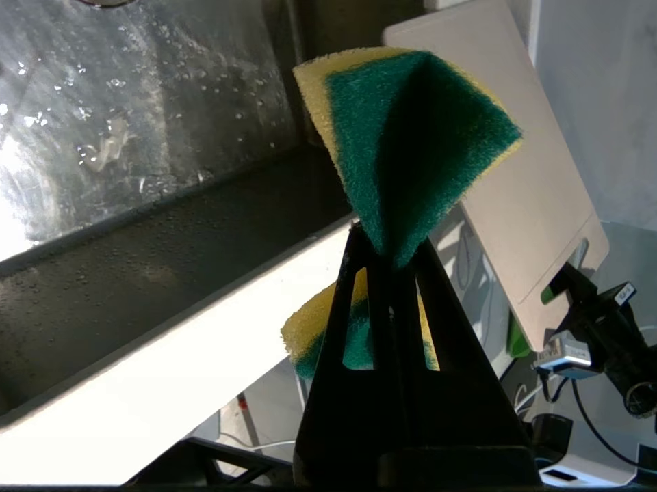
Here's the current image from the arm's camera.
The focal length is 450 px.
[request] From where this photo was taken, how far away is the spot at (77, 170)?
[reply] roughly 17.4 inches
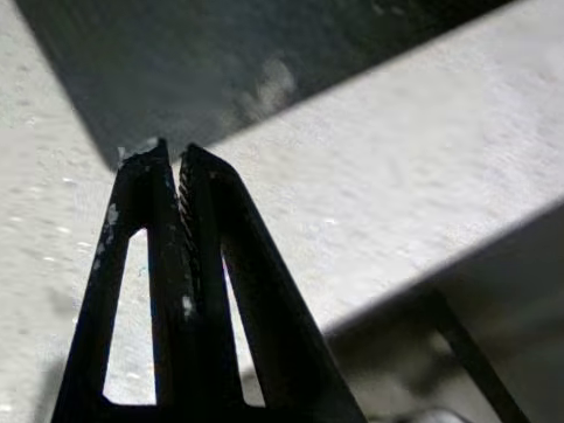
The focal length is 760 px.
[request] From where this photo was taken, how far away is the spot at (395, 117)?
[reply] roughly 14.9 inches
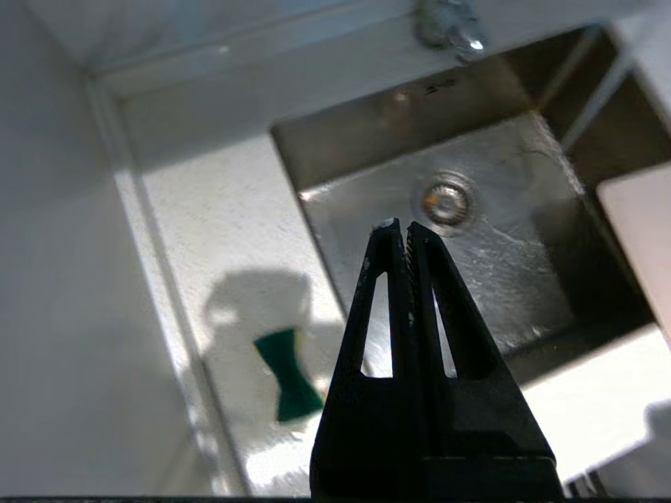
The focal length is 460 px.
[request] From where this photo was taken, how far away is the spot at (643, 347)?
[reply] roughly 19.3 inches
